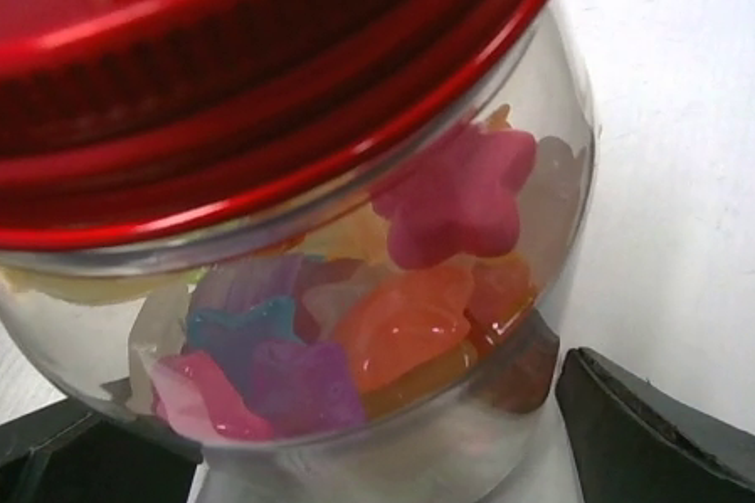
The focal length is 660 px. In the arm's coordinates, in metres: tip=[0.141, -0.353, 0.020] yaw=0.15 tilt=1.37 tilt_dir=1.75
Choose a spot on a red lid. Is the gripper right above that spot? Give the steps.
Red lid: pixel (118, 59)
Where the gripper would land: (393, 379)
Error right in the image ≈ -0.001 m
Error up in the image ≈ -0.018 m (measured in the arm's xy plane; from this camera angle, the point appears above the landing spot)
Image right, in the arm's axes = (cos(yaw), sin(yaw)) = (cos(0.15), sin(0.15)) = (0.989, 0.149)
Image up, in the arm's axes = (-sin(yaw), cos(yaw)) = (-0.149, 0.989)
Move = error right * image right + error up * image up = -0.001 * (0.989, 0.149) + (-0.018) * (-0.149, 0.989) = (0.002, -0.018) m
New position = tip + move = (0.141, -0.353) + (0.002, -0.018) = (0.143, -0.371) m
Distance to move = sqrt(0.002^2 + (-0.018)^2) = 0.018 m
Lined up (within 0.02 m)? 0.018 < 0.02, so yes
